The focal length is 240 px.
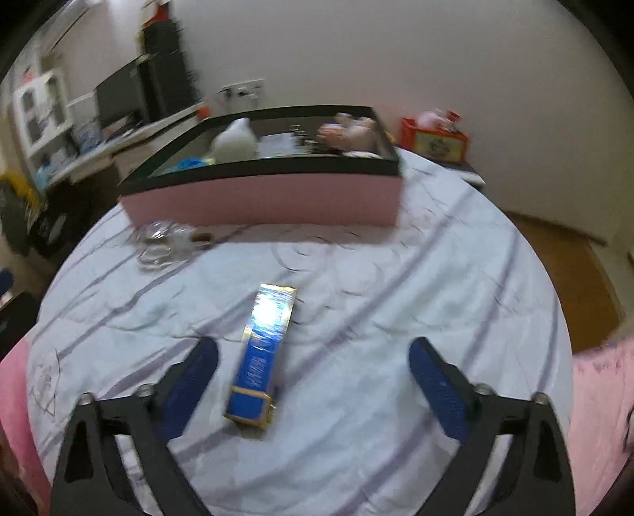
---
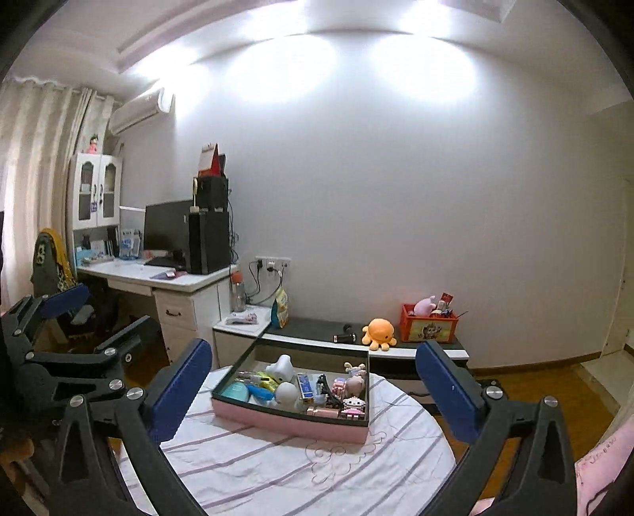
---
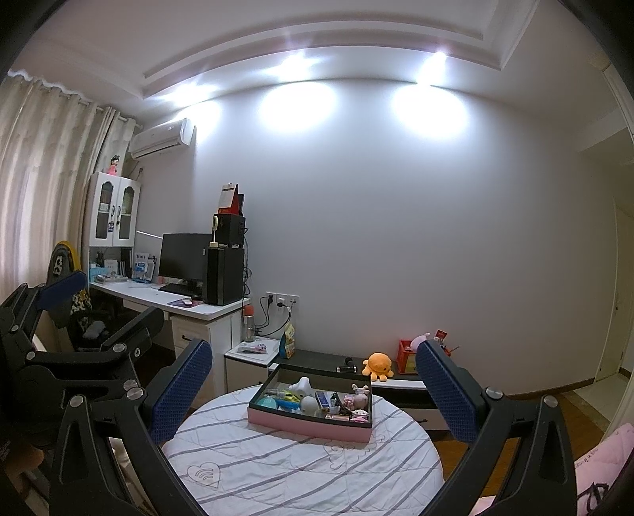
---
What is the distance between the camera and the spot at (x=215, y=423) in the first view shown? 9.8 centimeters.
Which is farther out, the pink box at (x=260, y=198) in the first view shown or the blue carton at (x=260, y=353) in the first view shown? The pink box.
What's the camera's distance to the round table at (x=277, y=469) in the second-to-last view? 27.6 centimeters.
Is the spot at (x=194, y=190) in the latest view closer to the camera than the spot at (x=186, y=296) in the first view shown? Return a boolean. False
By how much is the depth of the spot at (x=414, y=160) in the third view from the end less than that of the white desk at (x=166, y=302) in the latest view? 108.5 centimeters.
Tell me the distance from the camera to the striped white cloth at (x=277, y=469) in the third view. 33.9 centimeters.
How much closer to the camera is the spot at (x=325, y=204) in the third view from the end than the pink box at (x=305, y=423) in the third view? 26.7 centimeters.
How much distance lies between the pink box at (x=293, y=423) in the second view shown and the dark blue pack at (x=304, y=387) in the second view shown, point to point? 8.3 centimeters.
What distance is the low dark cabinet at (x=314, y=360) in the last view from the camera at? 149.8 centimeters.
